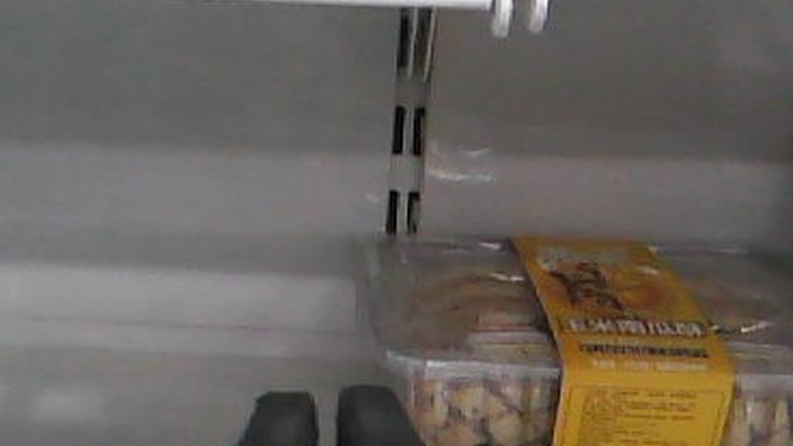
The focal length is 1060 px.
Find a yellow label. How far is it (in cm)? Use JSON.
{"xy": [649, 367], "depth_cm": 45.5}
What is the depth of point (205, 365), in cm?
62.5
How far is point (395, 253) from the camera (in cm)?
57.9
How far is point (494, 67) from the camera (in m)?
0.580
